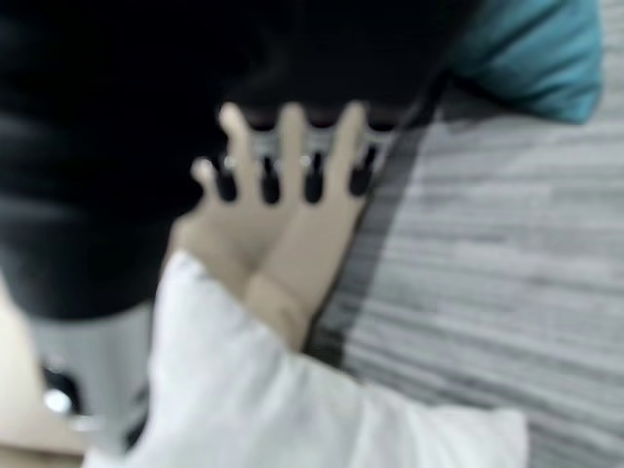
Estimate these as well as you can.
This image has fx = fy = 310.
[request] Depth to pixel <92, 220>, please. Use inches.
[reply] 2.2 in or so.
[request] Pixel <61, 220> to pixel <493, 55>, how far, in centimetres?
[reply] The distance is about 61.0 cm.
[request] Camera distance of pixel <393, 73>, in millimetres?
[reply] Looks like 75 mm.
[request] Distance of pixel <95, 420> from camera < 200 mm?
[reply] Yes
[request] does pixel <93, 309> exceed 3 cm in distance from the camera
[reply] Yes
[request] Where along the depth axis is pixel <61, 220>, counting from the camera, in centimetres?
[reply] 5.5 cm.
